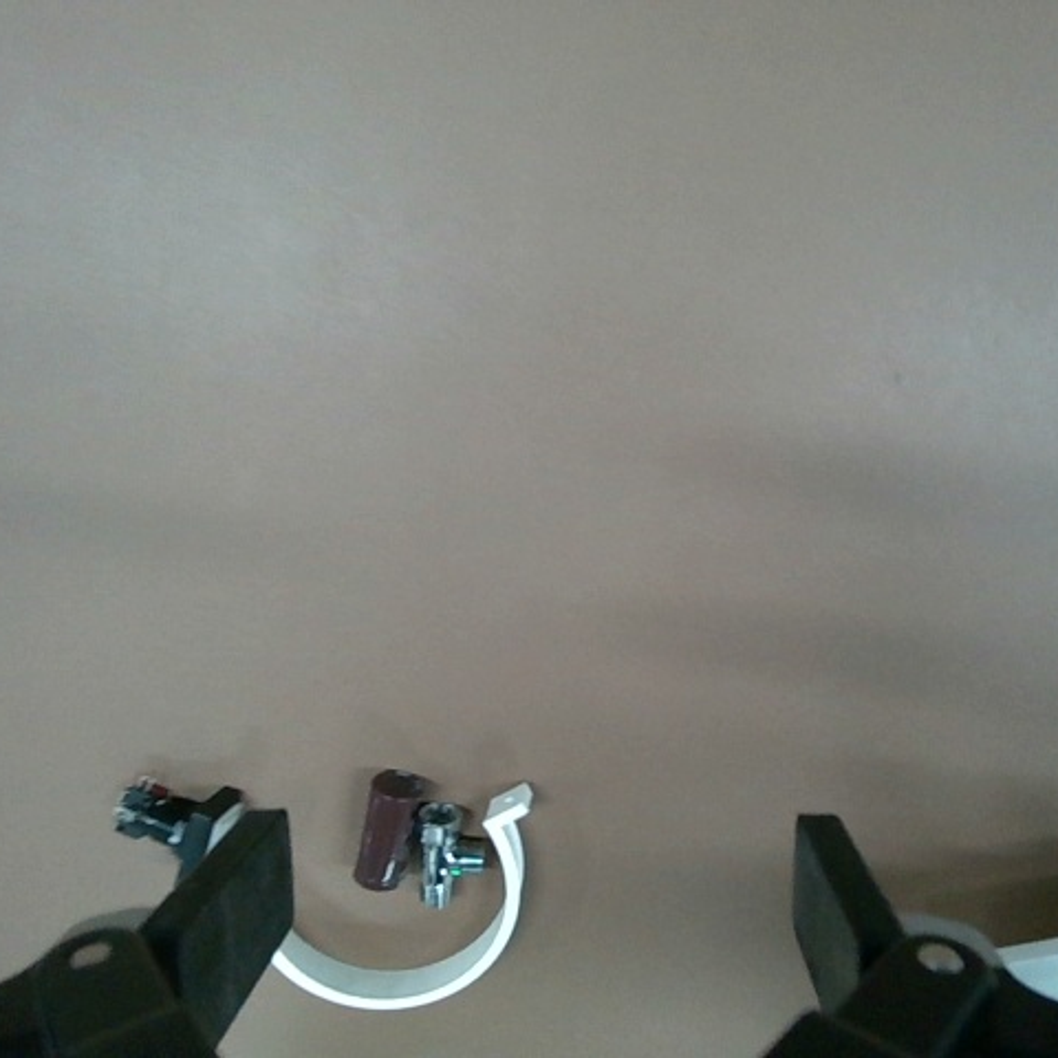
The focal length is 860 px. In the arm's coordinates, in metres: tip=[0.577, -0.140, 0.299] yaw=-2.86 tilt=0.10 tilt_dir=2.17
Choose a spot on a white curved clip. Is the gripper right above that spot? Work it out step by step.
White curved clip: pixel (340, 981)
Where the gripper would land: (558, 551)
Error right in the picture ≈ -0.136 m
Error up in the picture ≈ -0.257 m
Picture right, in the arm's axes = (cos(yaw), sin(yaw)) = (cos(-2.86), sin(-2.86)) = (-0.961, -0.278)
Picture up, in the arm's axes = (-sin(yaw), cos(yaw)) = (0.278, -0.961)
Move = error right × picture right + error up × picture up = -0.136 × (-0.961, -0.278) + (-0.257) × (0.278, -0.961) = (0.059, 0.285) m
New position = tip + move = (0.577, -0.140) + (0.059, 0.285) = (0.636, 0.145) m
Length of the move = √(0.059² + 0.285²) = 0.291 m
Lined up (within 0.02 m)? 0.291 ≥ 0.02, so no
